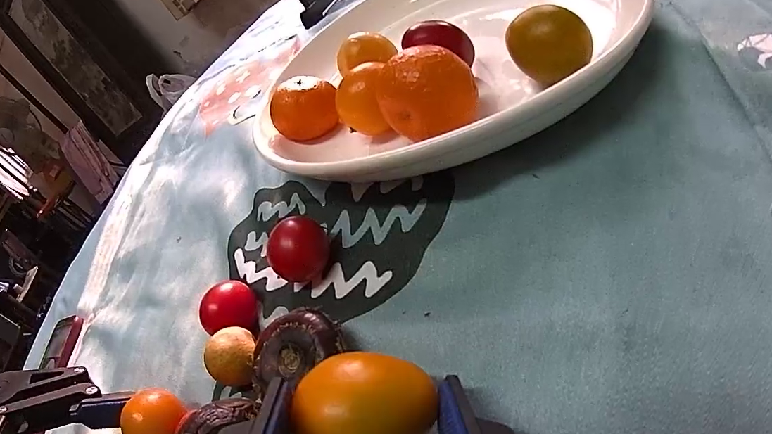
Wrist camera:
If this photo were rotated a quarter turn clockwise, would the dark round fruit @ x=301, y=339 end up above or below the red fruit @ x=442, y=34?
above
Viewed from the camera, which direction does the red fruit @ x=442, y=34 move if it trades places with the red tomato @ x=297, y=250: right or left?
left
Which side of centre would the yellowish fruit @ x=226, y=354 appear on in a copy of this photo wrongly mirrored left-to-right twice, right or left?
left
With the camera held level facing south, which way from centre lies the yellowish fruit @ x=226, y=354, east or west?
east
